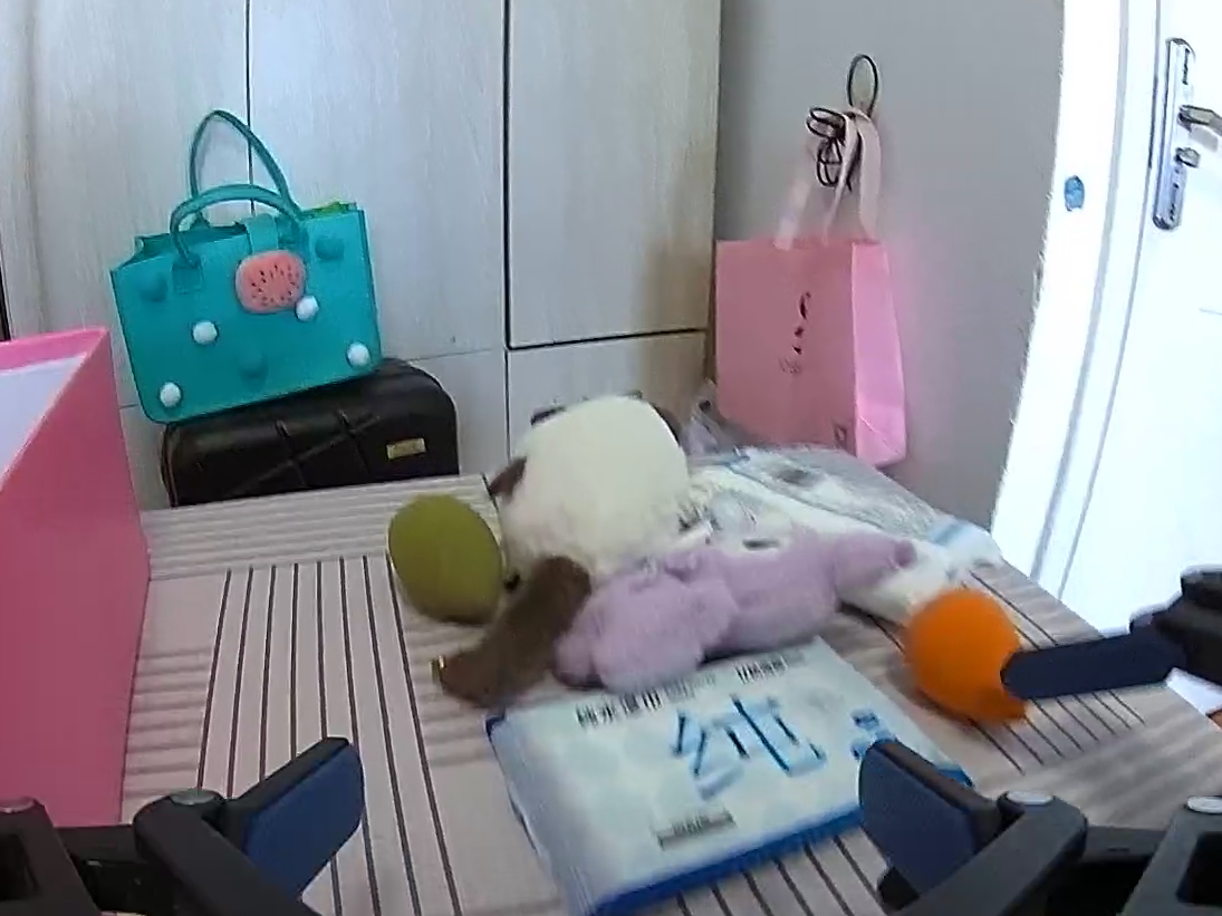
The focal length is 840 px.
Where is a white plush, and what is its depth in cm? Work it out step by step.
Location: (607, 493)
Opposite edges: (502, 533), (681, 449)
Apparent span = √((681 − 502)² + (533 − 449)²) = 198 px
Physical span ≈ 7.3 cm
Depth = focal length × physical span ÷ apparent span = 840 × 7.3 ÷ 198 = 31.0 cm
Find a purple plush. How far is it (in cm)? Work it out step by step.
Location: (694, 605)
Opposite edges: (555, 653), (909, 542)
Apparent span = √((909 − 555)² + (653 − 542)²) = 371 px
Physical span ≈ 12.5 cm
Depth = focal length × physical span ÷ apparent span = 840 × 12.5 ÷ 371 = 28.3 cm
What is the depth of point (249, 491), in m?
0.89
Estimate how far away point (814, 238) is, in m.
0.96
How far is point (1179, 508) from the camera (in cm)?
92.6
